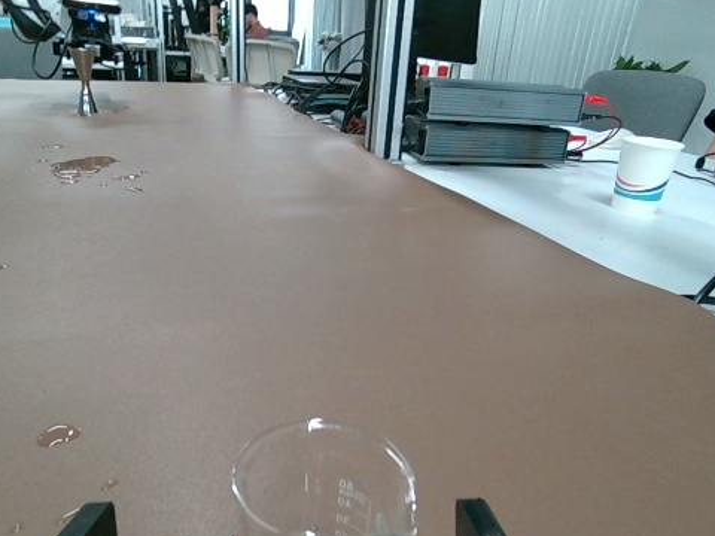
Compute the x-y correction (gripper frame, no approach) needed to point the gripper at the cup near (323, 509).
right: 1.0 centimeters, down: 3.1 centimeters

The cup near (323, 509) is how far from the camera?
22.6 centimeters

